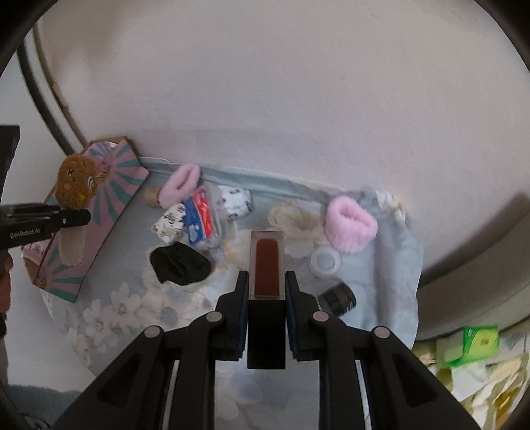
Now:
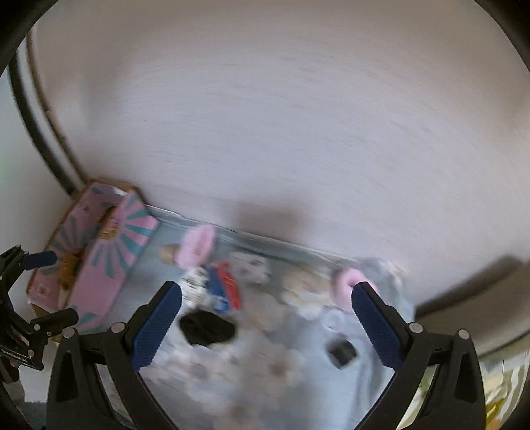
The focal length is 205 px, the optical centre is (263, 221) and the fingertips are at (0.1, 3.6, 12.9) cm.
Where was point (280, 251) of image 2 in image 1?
[266, 184]
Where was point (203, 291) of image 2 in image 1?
[180, 225]
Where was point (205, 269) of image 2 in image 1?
[184, 204]
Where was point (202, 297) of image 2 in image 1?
[179, 233]
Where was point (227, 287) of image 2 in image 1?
[201, 214]
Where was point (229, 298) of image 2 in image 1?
[203, 225]
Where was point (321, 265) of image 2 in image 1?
[311, 198]
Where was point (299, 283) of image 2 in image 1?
[287, 218]
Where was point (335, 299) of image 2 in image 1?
[327, 236]
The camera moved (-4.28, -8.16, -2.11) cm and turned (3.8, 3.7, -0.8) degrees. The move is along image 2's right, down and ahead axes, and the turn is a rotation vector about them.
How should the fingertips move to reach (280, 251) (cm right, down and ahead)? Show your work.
Same point in image 1: (266, 184)
Lens distortion: small
Without the rotation = (266, 184) rotated by (-3.8, -3.7, 0.8) degrees = (253, 198)
Disparity in y = 198 - 251 = -53 px
Pixels from centre = 198 - 221 = -23 px
Depth = (focal length * move down - pixels from centre * move ahead) / disparity = (205 * (-8.16) - (-23) * (-2.11)) / (-53) = (-1672.8 - 48.53) / (-53) = -1721.33 / (-53) = 32.5 cm
Right of the camera = (x - centre x) * depth / focal length = (280 - 263) * 32.5 / 205 = 2.7 cm
Down from the camera = (y - centre y) * depth / focal length = (251 - 221) * 32.5 / 205 = 4.8 cm
Offset = (right, down, depth) - fingertips = (2.7, 4.8, 32.5) - (0.1, 3.6, 12.9) = (2.6, 1.2, 19.6) cm
If I closed now, would that point be between the fingertips? no
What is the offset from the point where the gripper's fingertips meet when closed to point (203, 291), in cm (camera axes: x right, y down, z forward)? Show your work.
Same point in image 1: (180, 225)
Lens distortion: too large to triangulate
Depth ≈ 26.9 cm
Right of the camera ≈ -8.5 cm
Down from the camera ≈ 9.9 cm
Offset = (right, down, depth) - fingertips = (-8.5, 9.9, 26.9) - (0.1, 3.6, 12.9) = (-8.6, 6.3, 14.0) cm
If I closed now, would that point be between the fingertips? no
